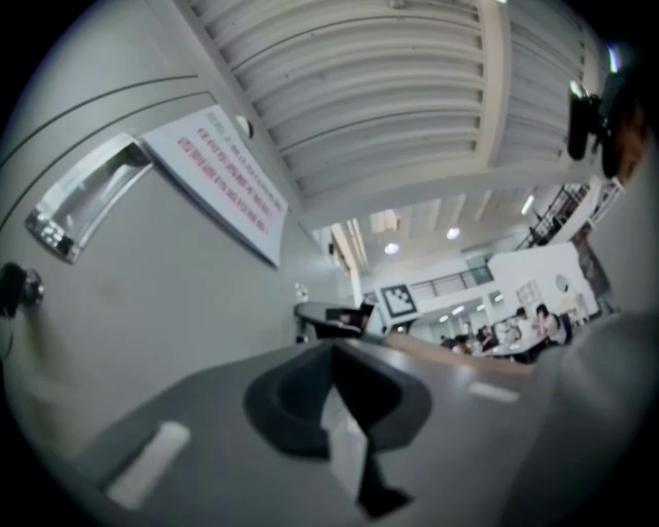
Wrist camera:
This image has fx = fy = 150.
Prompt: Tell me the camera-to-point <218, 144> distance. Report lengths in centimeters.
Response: Approximately 13.7 cm.

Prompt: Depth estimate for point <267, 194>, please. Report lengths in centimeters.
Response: Approximately 23.4 cm.

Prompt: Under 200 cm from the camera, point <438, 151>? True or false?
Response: True.

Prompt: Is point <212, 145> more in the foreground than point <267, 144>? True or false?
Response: True.

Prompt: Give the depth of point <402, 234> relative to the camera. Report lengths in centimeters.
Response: Approximately 521.6 cm.

